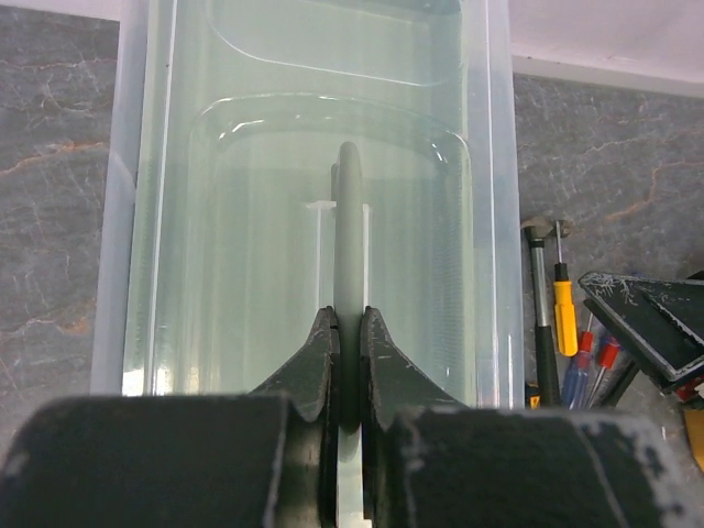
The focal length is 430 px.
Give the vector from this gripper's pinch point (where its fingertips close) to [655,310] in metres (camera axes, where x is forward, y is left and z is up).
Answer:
(0.108, -0.181, -0.008)

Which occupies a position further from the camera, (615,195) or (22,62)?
(615,195)

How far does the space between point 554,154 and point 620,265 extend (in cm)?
15.4

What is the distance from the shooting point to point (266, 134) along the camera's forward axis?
10.41 inches

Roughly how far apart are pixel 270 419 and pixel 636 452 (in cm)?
2.7

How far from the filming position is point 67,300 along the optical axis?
34.4 centimetres

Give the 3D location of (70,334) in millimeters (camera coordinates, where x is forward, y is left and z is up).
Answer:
(342, 231, -56)

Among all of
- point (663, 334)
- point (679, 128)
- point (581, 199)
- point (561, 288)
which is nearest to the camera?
point (663, 334)

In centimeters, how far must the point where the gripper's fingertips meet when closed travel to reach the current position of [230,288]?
13.3

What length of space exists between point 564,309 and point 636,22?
32.1 centimetres

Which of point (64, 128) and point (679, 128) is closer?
point (64, 128)

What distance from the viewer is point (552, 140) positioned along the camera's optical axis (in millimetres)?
499

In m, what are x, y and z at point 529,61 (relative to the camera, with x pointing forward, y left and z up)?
(0.502, -0.201, 0.240)

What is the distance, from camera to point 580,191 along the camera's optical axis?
0.502m

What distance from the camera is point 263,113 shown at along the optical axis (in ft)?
0.869

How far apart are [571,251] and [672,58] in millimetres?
288

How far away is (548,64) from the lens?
0.510 metres

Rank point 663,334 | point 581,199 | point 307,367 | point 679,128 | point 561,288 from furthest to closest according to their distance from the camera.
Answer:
1. point 679,128
2. point 581,199
3. point 561,288
4. point 663,334
5. point 307,367

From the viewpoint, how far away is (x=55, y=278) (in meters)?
0.343

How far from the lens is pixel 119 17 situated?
0.377 meters

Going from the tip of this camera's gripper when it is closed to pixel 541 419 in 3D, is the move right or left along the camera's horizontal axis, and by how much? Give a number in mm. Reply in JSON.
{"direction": "right", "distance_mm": 16}

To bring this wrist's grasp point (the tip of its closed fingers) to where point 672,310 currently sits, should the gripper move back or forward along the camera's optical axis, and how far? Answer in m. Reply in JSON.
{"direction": "forward", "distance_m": 0.103}

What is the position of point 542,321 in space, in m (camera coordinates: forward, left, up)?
(0.456, -0.196, -0.060)

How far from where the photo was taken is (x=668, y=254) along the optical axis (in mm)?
531

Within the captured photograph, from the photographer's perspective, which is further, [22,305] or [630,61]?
[630,61]

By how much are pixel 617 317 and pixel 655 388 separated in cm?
32.4

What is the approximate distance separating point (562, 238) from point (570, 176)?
76 millimetres
